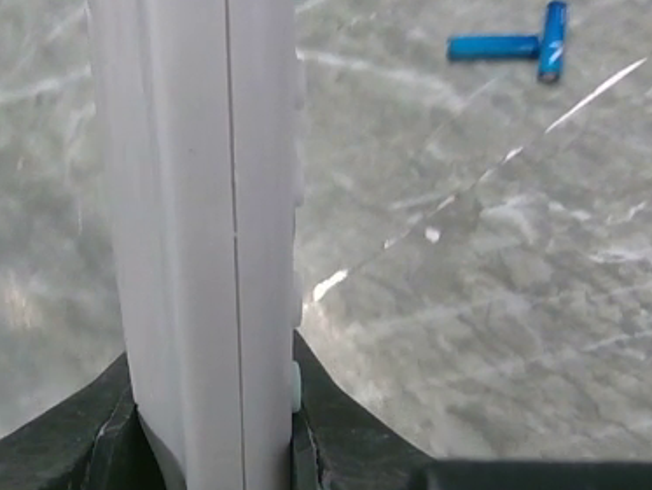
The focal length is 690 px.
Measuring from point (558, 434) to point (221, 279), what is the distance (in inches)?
9.55

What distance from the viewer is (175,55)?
0.063 metres

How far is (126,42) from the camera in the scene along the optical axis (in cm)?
6.6

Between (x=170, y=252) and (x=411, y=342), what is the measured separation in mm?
235

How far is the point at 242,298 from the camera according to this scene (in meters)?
0.076

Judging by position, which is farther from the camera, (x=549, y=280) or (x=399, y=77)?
(x=399, y=77)

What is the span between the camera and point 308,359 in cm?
12.0

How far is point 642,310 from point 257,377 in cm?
26.0

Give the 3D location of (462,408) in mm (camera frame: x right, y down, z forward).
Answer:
(55, 67, 287)

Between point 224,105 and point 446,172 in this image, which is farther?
point 446,172

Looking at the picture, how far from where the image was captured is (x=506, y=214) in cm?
31.9

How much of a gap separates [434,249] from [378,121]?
7.1cm

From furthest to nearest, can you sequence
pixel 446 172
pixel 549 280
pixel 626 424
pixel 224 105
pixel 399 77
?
pixel 399 77
pixel 446 172
pixel 549 280
pixel 626 424
pixel 224 105

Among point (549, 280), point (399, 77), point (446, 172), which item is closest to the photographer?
point (549, 280)

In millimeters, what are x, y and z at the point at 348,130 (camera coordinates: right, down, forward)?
(10, -56, 339)

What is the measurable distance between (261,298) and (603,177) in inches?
11.13

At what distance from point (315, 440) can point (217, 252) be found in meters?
0.028

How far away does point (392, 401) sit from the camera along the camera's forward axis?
289 millimetres

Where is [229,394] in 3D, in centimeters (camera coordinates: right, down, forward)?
(-1.2, 1.8, 8.1)

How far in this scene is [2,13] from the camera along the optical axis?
0.378 meters

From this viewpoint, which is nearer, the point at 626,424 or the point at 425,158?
the point at 626,424

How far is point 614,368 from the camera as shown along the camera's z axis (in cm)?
29.2

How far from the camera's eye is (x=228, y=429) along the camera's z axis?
3.28 inches
